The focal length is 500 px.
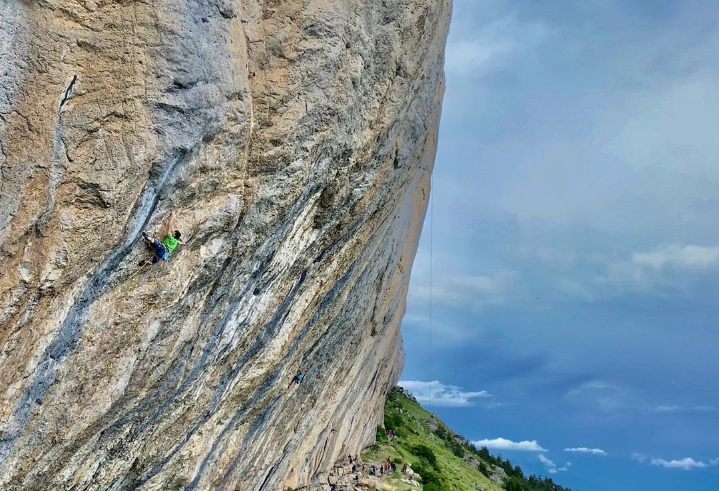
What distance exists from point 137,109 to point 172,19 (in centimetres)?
219

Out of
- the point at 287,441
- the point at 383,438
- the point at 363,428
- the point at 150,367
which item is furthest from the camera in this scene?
the point at 383,438

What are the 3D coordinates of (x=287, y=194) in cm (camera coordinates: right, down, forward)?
(-208, -147, 1452)

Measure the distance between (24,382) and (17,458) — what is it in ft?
6.44

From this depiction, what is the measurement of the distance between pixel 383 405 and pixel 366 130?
34568mm

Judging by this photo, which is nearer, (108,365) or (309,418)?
(108,365)

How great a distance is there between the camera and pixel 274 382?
19234mm

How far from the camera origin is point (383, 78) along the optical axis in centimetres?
1670

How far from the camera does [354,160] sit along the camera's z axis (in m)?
16.6

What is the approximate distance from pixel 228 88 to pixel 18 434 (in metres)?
9.07

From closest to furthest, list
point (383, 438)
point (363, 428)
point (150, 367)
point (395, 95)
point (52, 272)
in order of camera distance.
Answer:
1. point (52, 272)
2. point (150, 367)
3. point (395, 95)
4. point (363, 428)
5. point (383, 438)

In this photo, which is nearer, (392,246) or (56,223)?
(56,223)

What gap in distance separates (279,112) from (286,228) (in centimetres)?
350

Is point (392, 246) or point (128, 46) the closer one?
point (128, 46)

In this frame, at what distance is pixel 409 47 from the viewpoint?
17.5 m

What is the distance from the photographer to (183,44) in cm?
1141

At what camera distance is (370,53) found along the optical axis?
15852 mm

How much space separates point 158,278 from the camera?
488 inches

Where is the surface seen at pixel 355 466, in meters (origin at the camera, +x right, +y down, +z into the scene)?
(-0.25, 14.91, 33.75)

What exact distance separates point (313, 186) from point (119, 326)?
6666 millimetres

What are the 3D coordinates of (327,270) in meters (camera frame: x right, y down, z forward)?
(-1.21, 0.95, 18.67)

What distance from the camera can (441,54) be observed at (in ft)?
76.1

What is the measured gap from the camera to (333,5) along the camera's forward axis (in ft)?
47.2
